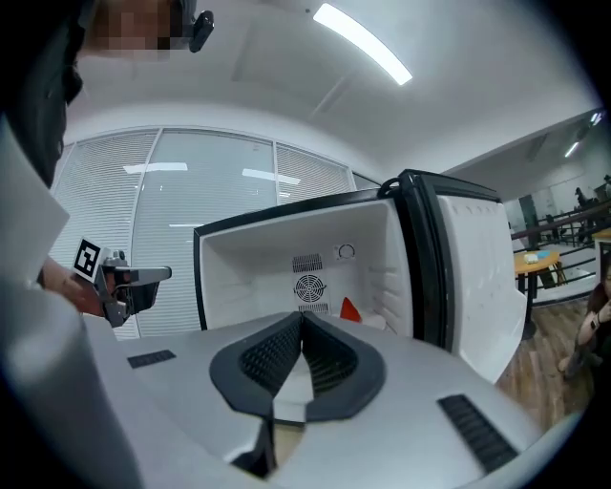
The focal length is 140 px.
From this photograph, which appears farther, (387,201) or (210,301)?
(210,301)

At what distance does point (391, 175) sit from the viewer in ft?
7.313

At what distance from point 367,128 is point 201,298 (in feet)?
10.224

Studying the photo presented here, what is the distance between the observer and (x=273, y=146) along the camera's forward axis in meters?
1.275

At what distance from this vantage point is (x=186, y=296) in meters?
0.735

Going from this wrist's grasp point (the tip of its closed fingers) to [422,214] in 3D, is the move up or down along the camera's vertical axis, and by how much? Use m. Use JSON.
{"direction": "up", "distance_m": 0.091}

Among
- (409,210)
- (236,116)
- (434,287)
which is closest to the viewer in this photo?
(434,287)

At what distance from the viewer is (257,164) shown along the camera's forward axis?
1.174 metres

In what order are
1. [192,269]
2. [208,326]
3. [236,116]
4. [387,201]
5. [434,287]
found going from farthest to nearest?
[236,116] → [192,269] → [208,326] → [387,201] → [434,287]

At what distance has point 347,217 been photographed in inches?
9.85

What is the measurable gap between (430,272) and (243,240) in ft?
1.104

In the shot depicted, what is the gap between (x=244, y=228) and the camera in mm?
254

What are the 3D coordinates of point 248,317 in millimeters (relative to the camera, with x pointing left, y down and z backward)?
(161, 213, -374)

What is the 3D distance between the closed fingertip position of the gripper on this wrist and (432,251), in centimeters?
17.8

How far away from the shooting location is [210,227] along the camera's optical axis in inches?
10.57

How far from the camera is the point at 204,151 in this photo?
0.945m

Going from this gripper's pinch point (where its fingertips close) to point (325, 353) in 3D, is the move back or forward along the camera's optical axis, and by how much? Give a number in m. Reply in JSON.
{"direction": "back", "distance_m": 0.029}

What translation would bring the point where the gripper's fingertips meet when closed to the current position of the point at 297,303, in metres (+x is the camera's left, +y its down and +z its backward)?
(0.015, 0.128, -0.314)

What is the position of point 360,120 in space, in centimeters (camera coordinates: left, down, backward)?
(-93.5, -206.7, -190.3)

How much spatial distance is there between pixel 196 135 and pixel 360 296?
5.475 ft

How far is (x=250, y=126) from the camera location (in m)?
1.193

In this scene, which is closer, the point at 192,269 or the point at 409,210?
the point at 409,210

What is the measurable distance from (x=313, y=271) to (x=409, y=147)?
2.817 metres

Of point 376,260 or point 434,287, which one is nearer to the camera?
point 434,287

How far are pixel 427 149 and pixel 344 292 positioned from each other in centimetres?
270.2

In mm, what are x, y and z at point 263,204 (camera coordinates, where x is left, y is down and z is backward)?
(333, -318, -1137)

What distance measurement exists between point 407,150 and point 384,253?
2.788m
